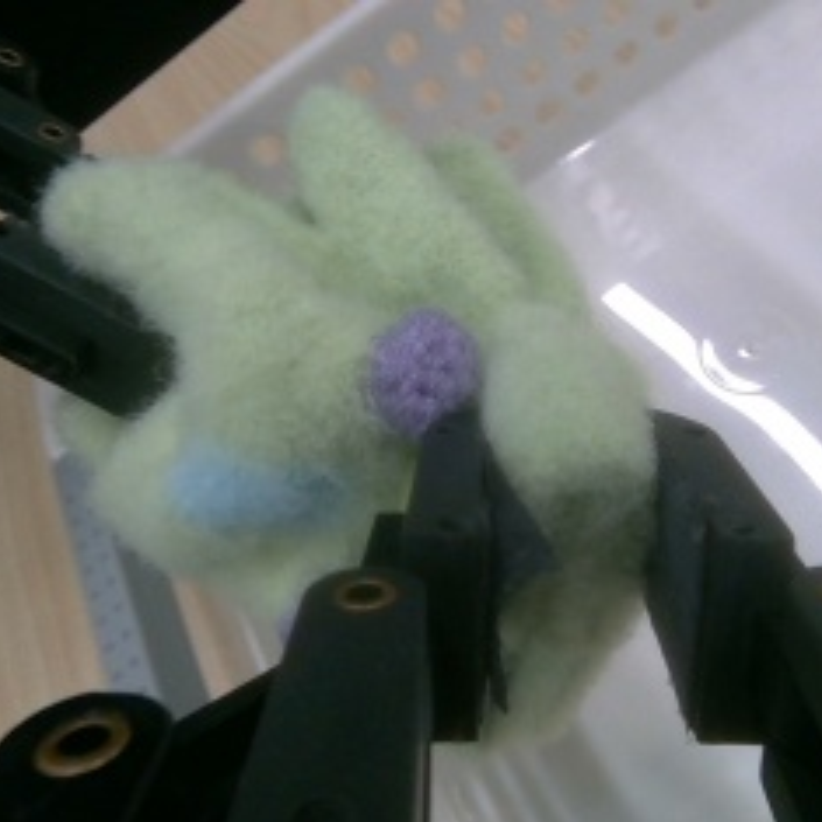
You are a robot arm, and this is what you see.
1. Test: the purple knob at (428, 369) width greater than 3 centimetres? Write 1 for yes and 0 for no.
0
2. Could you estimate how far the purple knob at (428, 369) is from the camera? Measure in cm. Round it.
9 centimetres
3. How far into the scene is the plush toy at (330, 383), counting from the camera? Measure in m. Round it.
0.09 metres
